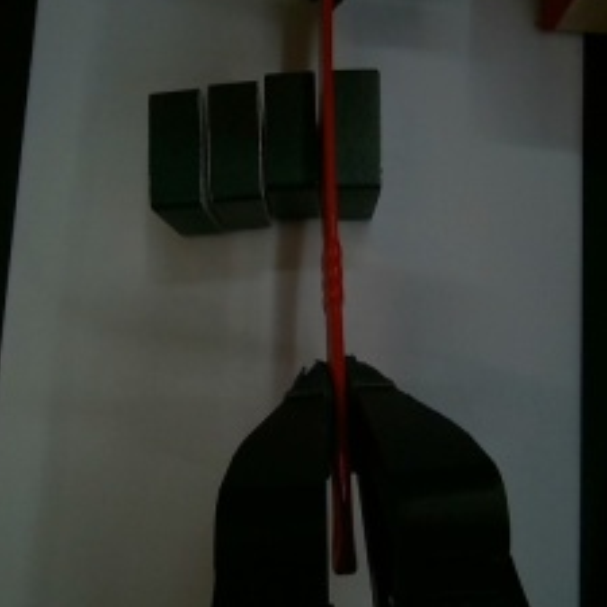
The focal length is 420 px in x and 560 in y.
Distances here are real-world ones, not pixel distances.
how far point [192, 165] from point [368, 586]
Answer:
roughly 14.8 cm
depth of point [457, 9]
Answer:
roughly 19.2 cm
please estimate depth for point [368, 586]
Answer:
roughly 17.9 cm
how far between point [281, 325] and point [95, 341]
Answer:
roughly 8.6 cm
